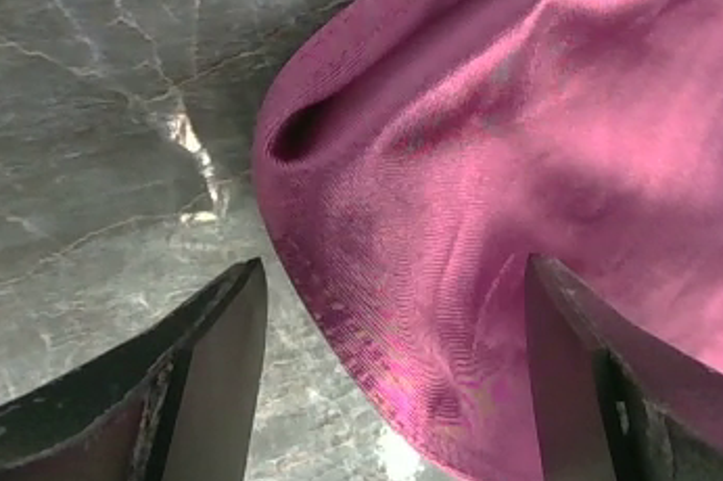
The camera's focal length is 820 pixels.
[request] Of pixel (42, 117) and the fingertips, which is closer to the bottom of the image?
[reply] The fingertips are nearer the bottom of the image than pixel (42, 117).
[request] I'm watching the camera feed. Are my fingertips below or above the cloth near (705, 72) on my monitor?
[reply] The fingertips appear below the cloth near (705, 72) in the 2D image.
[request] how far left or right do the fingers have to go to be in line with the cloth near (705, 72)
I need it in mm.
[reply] 77 millimeters right to line up with the cloth near (705, 72).
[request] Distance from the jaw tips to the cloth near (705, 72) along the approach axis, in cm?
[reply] Roughly 6.9 centimeters.
